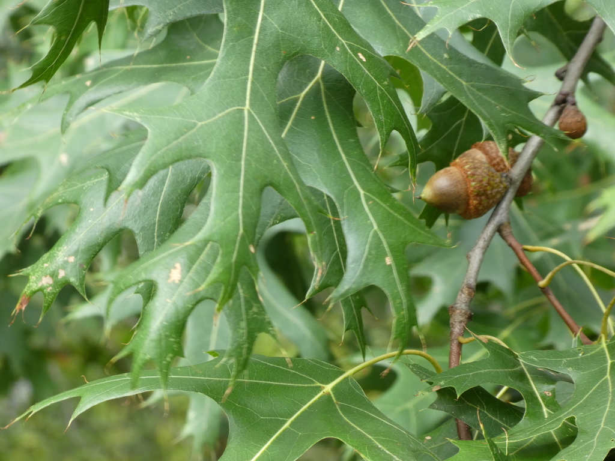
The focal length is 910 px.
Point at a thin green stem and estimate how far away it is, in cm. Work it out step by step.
Position in the image: (384, 358)
Endpoints: (327, 385), (432, 356)
Size in the image = √((432 − 327)² + (385 − 356)²) = 109 px
Actual size ≈ 2.6 cm
Depth = focal length × actual size / size in the image = 910 × 2.6 / 109 = 21.7 cm
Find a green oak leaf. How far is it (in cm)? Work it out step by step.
Position in the image: (351, 187)
Endpoints: (297, 59), (408, 337)
Size in the image = √((408 − 297)² + (337 − 59)²) = 299 px
Actual size ≈ 6.7 cm
Depth = focal length × actual size / size in the image = 910 × 6.7 / 299 = 20.4 cm
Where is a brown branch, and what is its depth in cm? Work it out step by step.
Position in the image: (510, 194)
Endpoints: (458, 434), (596, 16)
Size in the image = √((596 − 458)² + (434 − 16)²) = 440 px
Actual size ≈ 11.2 cm
Depth = focal length × actual size / size in the image = 910 × 11.2 / 440 = 23.2 cm
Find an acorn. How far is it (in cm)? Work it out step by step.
Position in the image: (472, 181)
Endpoints: (425, 201), (518, 154)
Size in the image = √((518 − 425)² + (201 − 154)²) = 104 px
Actual size ≈ 2.6 cm
Depth = focal length × actual size / size in the image = 910 × 2.6 / 104 = 22.8 cm
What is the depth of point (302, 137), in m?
0.210
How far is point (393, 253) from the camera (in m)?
0.198
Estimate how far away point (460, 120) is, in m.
0.253
